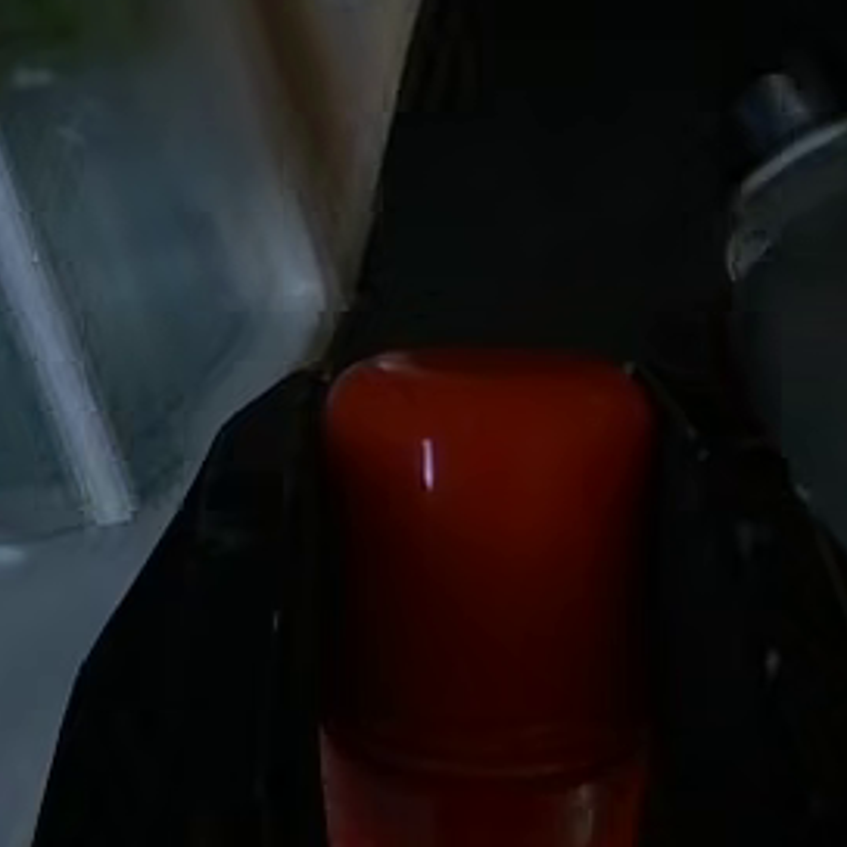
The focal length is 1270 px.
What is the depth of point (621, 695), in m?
0.087
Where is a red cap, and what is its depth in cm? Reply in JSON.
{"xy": [490, 471], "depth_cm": 8.5}
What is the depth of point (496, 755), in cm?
8.4
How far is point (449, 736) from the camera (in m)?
0.085
